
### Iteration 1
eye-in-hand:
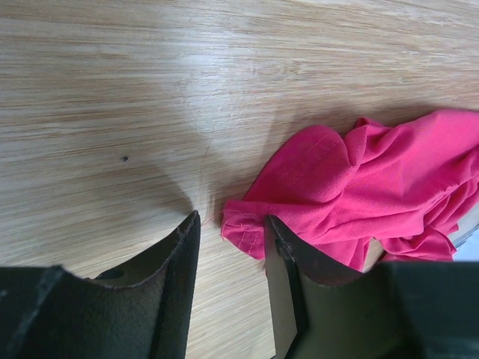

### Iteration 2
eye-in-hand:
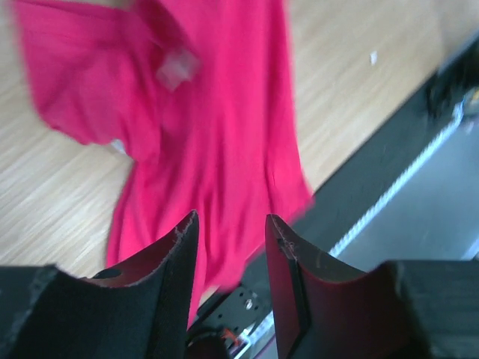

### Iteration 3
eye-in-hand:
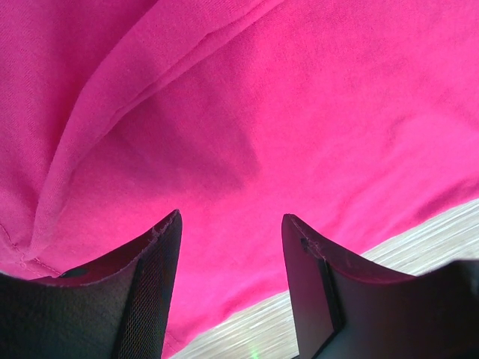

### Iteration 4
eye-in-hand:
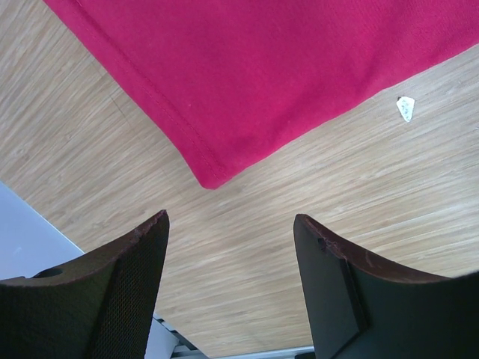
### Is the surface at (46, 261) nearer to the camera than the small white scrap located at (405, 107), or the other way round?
The small white scrap located at (405, 107)

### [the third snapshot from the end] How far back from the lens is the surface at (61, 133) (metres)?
0.264 meters

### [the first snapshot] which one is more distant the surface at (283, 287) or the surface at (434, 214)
The surface at (434, 214)

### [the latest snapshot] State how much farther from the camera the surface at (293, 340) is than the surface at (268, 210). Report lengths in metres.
0.102 meters

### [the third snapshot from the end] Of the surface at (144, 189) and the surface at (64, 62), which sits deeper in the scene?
The surface at (144, 189)

